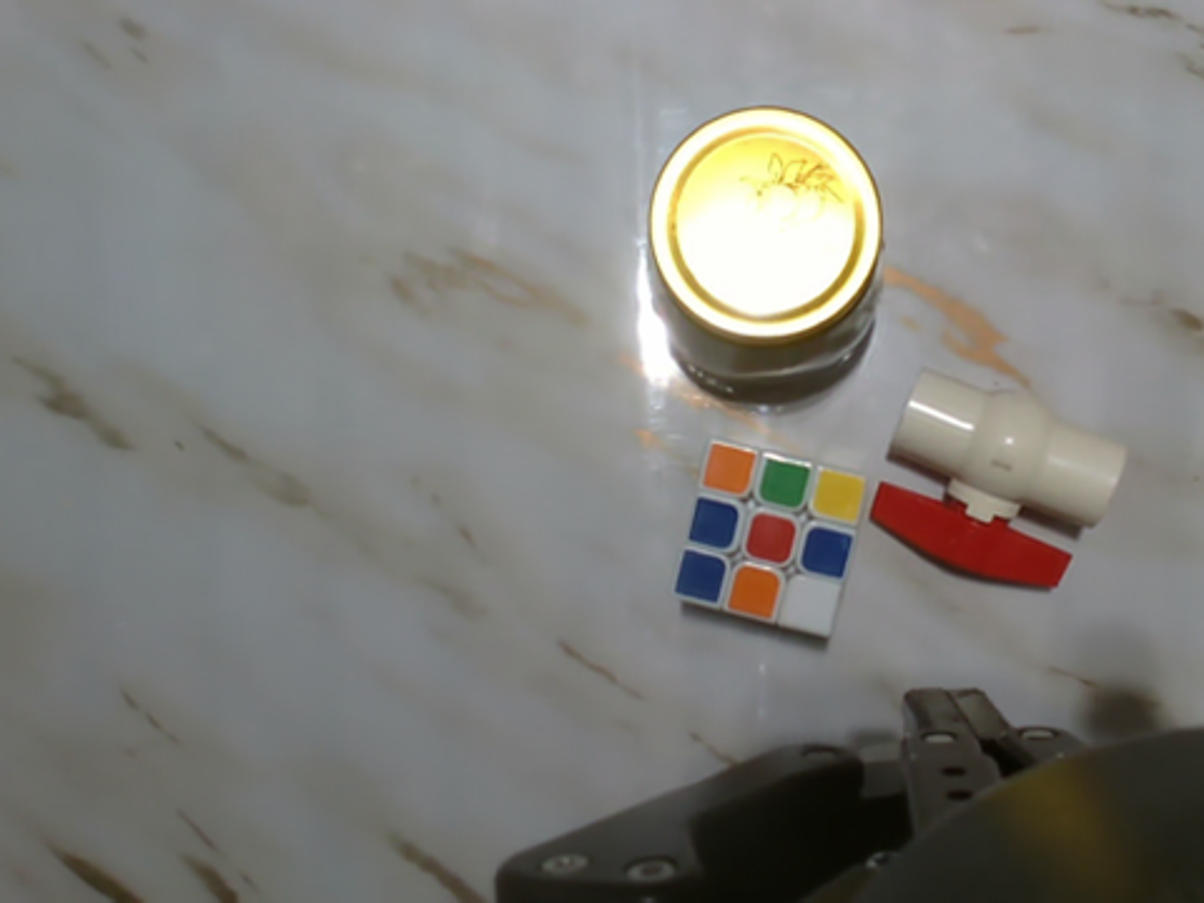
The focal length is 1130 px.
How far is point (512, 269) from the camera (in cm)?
42.9
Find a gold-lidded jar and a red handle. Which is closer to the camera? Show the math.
Gold-lidded jar: pixel (768, 244), depth ≈ 34.3 cm
Red handle: pixel (969, 540), depth ≈ 40.8 cm
Depths: 34.3 < 40.8
Closer: gold-lidded jar
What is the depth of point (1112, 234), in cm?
42.8
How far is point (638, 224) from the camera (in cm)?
42.9
